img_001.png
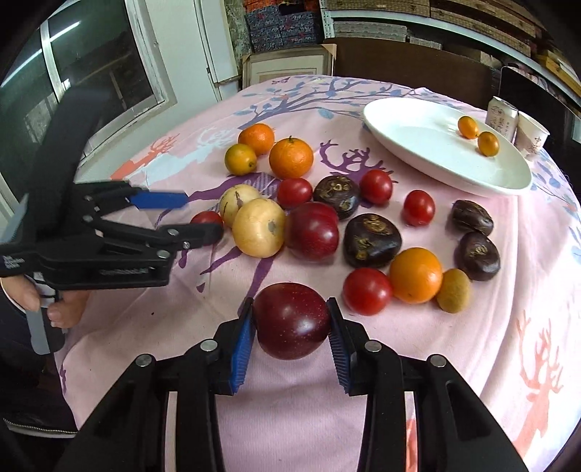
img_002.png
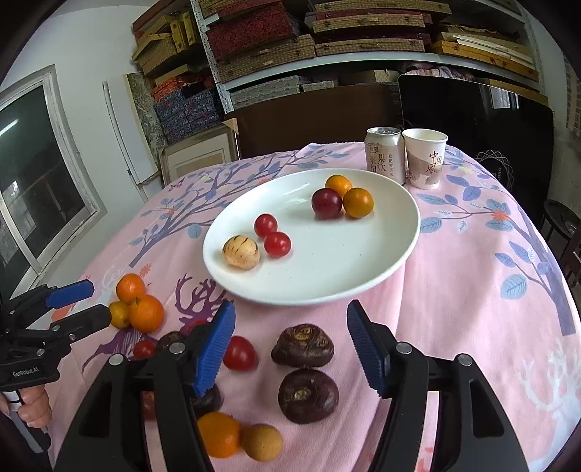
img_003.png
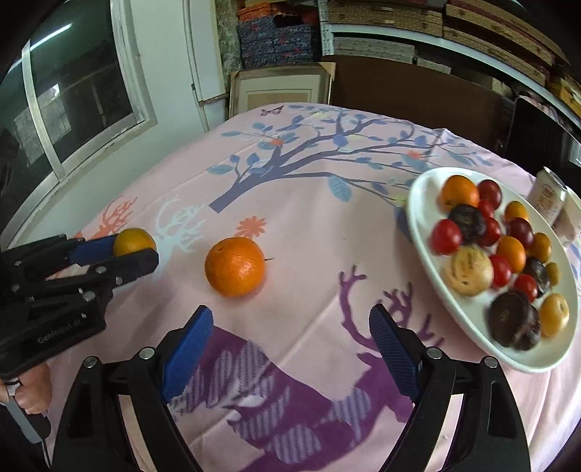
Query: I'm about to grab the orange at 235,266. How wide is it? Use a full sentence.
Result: The orange at 235,266 is approximately 4.5 centimetres in width.
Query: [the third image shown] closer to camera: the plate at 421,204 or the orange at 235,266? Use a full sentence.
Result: Of the plate at 421,204 and the orange at 235,266, the shallower in depth is the orange.
